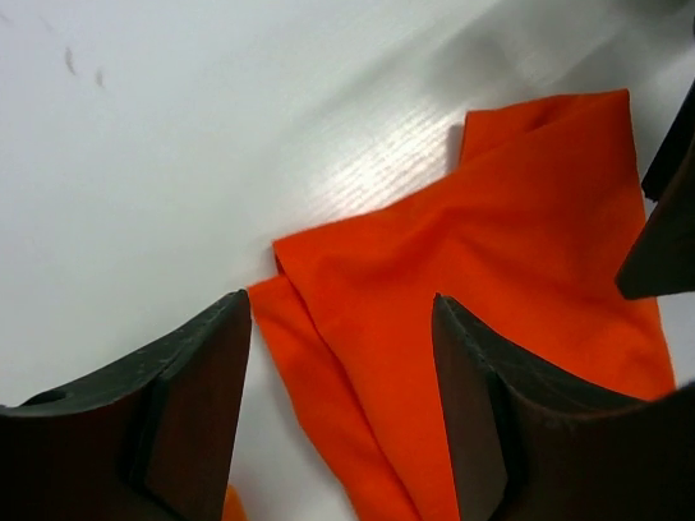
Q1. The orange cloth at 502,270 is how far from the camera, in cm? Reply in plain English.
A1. Looks like 25.8 centimeters.

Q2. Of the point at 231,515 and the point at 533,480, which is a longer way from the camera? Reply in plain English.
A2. The point at 231,515 is further.

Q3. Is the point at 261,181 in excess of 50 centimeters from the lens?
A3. no

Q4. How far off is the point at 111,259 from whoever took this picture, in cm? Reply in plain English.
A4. About 26.3 centimeters.

